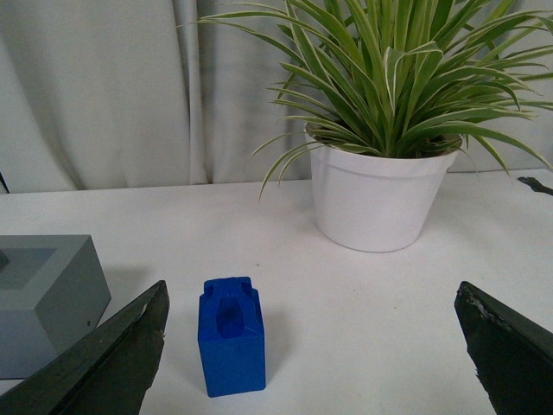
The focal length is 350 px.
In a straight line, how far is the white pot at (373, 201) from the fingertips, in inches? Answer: The distance separating the white pot at (373, 201) from the fingertips is 11.0 in.
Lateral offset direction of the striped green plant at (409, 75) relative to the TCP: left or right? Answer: Compared with the jaws, the striped green plant at (409, 75) is off to the right.
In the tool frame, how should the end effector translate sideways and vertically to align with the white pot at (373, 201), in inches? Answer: To line the gripper up with the white pot at (373, 201) in its own frame, it should move 3.7 in right and 4.0 in down.
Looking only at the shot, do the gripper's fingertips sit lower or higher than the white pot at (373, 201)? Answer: In the shot, the gripper's fingertips appear lower than the white pot at (373, 201).
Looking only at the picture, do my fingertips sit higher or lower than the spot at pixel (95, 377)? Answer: The fingertips are higher in the picture.
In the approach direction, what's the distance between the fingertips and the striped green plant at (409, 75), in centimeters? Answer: In the gripper's forward direction, the gap from the tips to the striped green plant at (409, 75) measures 25.5 cm.
